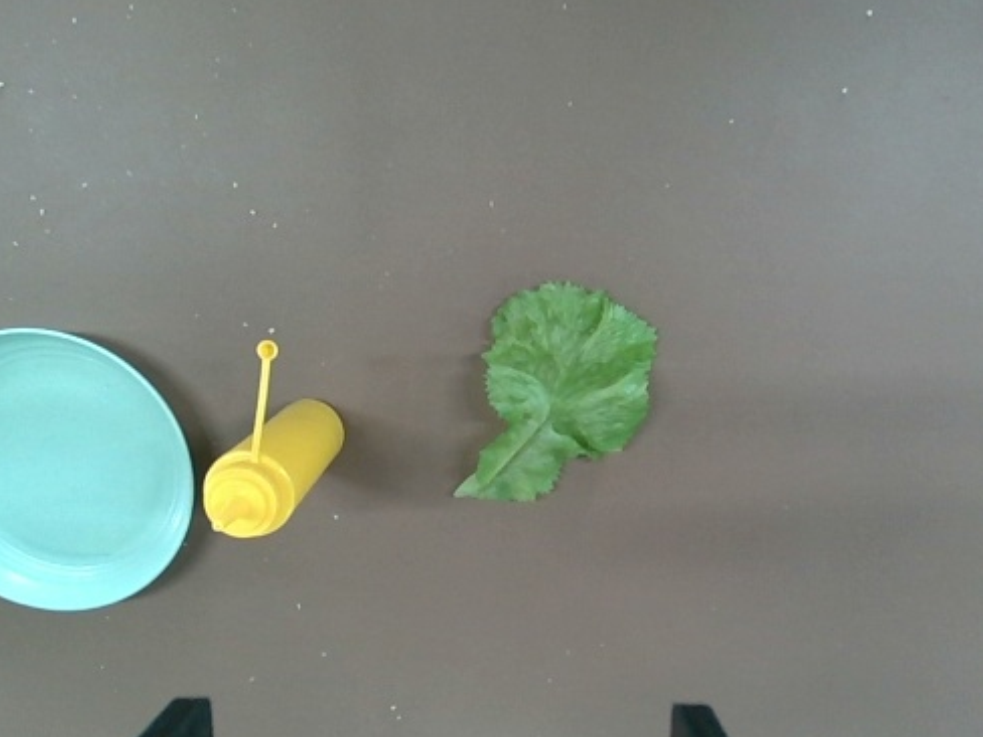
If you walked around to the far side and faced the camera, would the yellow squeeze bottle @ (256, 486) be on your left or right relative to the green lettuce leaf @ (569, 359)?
Right

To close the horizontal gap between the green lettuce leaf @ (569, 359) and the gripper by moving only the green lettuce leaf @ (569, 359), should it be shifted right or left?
Left

